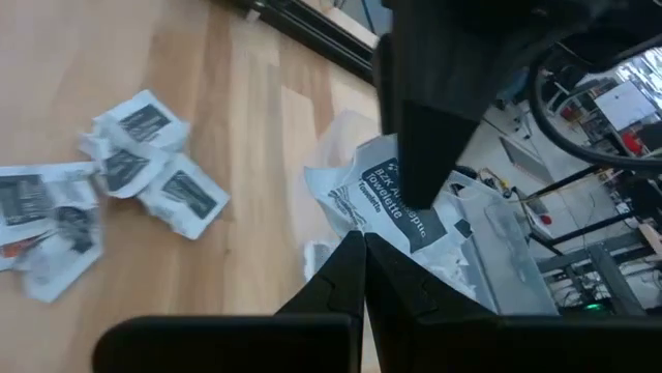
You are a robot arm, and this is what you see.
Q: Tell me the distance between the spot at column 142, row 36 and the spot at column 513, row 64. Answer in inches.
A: 11.8in
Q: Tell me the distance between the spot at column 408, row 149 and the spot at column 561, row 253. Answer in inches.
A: 141.9in
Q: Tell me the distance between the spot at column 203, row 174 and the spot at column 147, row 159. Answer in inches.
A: 1.5in
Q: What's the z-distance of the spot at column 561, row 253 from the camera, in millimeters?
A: 3012mm
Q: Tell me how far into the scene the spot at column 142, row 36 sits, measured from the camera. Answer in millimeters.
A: 287mm
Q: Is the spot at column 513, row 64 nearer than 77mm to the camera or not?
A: Nope
